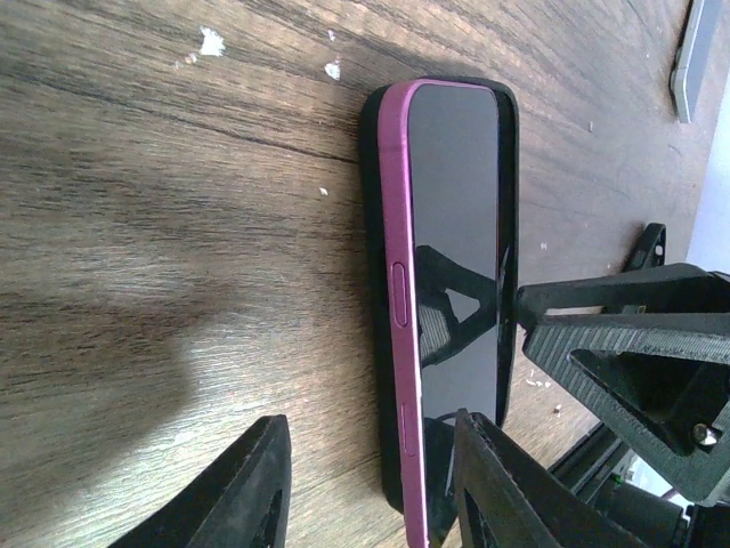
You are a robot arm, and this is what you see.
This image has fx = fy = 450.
Point <129, 337> has a depth from the camera of 3.5 inches.
The real-world distance between point <517, 187> and point <51, 303> is approximately 6.0 inches.
Point <261, 372> has a depth from the camera of 4.5 inches.
